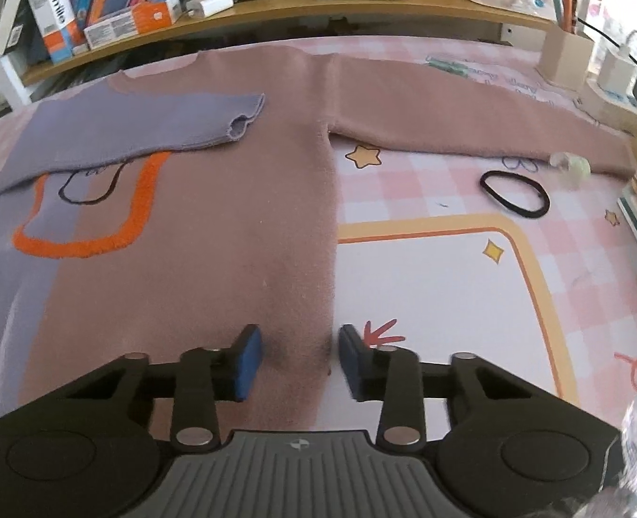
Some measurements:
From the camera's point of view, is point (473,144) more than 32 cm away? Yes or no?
No.

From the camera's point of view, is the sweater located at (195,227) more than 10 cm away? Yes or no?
Yes.

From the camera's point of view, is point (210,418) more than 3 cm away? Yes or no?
Yes.

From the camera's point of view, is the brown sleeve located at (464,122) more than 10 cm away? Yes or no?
Yes.

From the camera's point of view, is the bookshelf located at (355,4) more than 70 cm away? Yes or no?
No.

